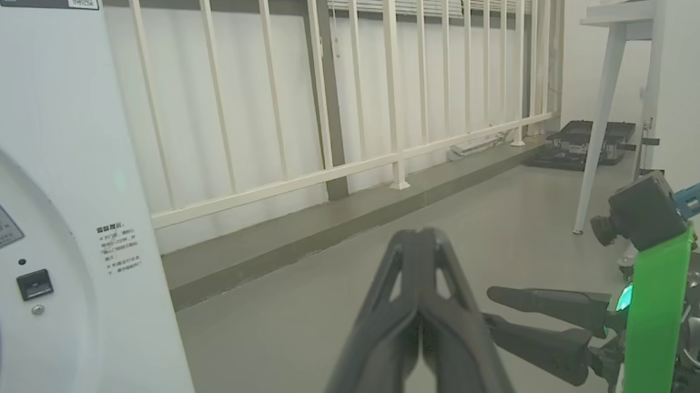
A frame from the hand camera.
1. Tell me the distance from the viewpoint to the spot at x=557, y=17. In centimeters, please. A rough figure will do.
236
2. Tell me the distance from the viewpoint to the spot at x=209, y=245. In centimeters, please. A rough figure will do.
151
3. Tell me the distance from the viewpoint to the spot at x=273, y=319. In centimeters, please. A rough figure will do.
124
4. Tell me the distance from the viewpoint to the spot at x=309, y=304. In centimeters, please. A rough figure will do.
128
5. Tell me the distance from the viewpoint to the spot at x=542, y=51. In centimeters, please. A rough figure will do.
232
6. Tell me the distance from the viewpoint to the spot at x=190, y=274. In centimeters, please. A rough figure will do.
134
